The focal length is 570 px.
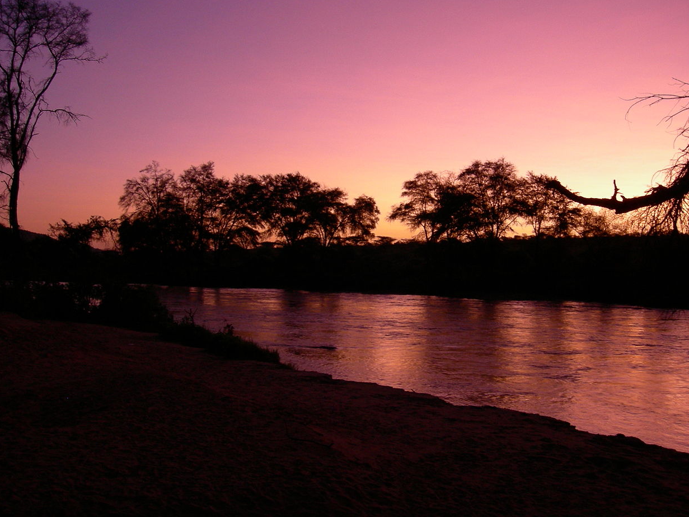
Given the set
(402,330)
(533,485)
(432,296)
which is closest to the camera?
(533,485)

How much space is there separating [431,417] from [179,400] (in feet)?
9.39

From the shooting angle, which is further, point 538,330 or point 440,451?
point 538,330

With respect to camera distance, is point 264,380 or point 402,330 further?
point 402,330

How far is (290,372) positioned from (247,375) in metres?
0.83

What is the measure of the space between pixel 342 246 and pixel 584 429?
5091cm

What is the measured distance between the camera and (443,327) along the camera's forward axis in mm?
20707

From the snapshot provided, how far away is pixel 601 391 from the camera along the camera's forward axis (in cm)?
1024

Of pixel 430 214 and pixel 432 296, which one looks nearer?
pixel 432 296

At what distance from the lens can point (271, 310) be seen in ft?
89.2

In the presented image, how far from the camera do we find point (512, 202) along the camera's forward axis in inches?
1878

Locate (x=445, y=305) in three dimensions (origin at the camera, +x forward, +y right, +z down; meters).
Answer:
(33.73, 5.99, 2.76)

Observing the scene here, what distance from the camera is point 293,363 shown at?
37.7 feet

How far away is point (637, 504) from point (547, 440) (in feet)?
5.55

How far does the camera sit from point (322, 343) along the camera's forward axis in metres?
15.6

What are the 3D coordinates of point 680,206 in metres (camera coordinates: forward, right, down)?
(4.28, 2.53, -0.39)

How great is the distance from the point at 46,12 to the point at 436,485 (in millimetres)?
18993

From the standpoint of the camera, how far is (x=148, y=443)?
15.5 feet

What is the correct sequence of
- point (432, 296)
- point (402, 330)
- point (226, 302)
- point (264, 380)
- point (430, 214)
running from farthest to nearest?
point (430, 214), point (432, 296), point (226, 302), point (402, 330), point (264, 380)

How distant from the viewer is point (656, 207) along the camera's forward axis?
4.40 metres

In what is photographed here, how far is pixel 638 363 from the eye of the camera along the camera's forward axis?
13297 mm

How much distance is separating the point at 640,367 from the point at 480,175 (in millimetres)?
37968

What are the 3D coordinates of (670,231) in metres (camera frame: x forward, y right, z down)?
(4.53, 2.60, -0.21)
